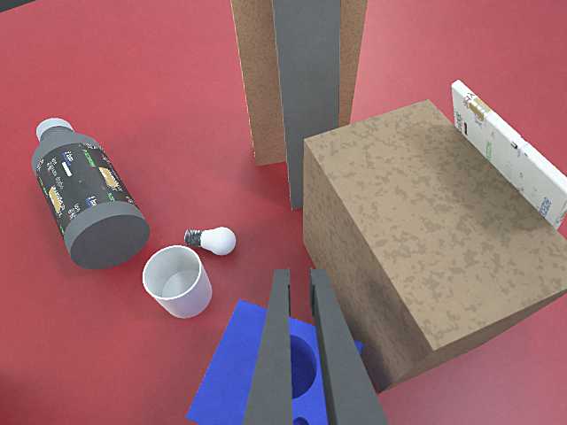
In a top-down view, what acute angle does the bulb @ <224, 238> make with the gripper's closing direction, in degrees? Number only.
9
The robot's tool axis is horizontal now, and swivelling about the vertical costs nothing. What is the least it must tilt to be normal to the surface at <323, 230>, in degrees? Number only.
0
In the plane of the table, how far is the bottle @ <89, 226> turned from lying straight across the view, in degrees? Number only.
54
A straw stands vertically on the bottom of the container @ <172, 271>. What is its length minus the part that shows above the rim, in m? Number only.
0.035
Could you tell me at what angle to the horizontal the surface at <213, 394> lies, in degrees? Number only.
0
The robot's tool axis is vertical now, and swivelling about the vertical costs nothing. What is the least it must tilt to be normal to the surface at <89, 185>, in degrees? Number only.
17
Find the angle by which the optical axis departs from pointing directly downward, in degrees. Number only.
34
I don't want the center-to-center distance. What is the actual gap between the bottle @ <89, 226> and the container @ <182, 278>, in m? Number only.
0.036
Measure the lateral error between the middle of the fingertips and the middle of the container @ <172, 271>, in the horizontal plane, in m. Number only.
0.091
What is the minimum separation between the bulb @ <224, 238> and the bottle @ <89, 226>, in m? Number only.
0.028
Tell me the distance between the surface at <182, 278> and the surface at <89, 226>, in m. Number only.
0.075
